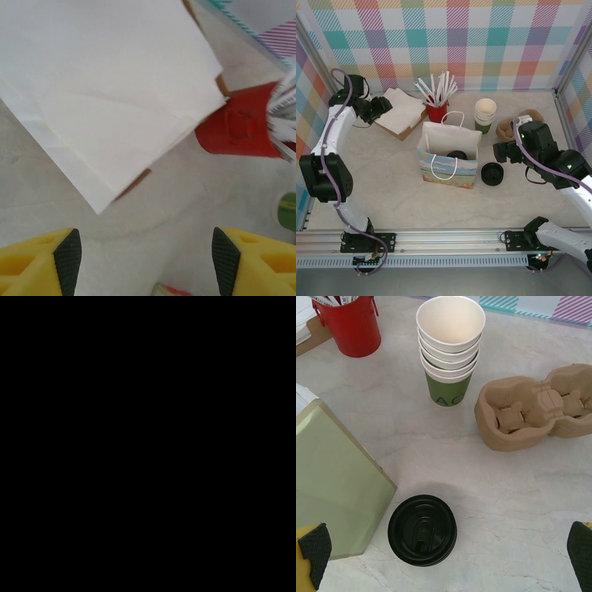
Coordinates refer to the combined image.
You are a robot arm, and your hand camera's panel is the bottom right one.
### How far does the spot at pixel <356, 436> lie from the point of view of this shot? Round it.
Roughly 43 centimetres.

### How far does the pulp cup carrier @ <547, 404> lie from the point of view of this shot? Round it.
Roughly 36 centimetres.

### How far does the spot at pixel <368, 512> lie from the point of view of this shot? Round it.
Roughly 31 centimetres.

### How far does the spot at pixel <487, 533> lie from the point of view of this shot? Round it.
Roughly 37 centimetres.

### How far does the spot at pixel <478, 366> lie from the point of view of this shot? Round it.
Roughly 49 centimetres.

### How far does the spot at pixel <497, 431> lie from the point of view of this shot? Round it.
Roughly 34 centimetres.

